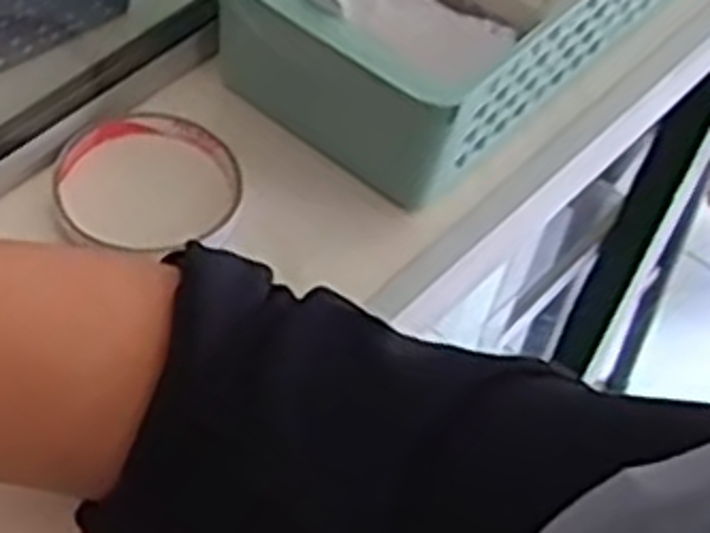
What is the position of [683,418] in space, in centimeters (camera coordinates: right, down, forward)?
(8.5, 3.9, 35.9)

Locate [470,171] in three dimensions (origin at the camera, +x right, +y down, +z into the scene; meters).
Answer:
(0.050, -0.043, 0.579)

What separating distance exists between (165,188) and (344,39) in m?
0.107

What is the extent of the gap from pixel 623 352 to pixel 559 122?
1.229 m

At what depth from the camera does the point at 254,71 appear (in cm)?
55.0

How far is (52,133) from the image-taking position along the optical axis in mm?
547

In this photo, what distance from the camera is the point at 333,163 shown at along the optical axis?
0.576 metres

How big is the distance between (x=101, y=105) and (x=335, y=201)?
11.4cm

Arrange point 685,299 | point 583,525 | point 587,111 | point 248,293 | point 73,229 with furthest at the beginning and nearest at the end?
point 685,299
point 587,111
point 73,229
point 248,293
point 583,525

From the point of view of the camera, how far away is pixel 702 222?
6.702ft

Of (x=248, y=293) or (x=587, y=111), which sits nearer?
(x=248, y=293)

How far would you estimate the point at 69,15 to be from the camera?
59.3 centimetres

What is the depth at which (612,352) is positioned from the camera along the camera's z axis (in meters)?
1.811

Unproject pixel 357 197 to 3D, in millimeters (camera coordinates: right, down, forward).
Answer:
(0, -31, 573)

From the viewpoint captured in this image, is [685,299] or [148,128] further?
[685,299]

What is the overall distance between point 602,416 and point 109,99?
28.4cm

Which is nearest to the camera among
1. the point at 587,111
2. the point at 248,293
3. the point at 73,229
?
the point at 248,293

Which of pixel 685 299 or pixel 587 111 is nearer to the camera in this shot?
pixel 587 111

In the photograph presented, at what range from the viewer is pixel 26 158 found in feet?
1.767

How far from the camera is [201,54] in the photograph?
1.907ft

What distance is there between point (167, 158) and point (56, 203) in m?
0.057

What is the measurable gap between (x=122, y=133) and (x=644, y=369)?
1512 millimetres

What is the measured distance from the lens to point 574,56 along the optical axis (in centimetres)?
60.8
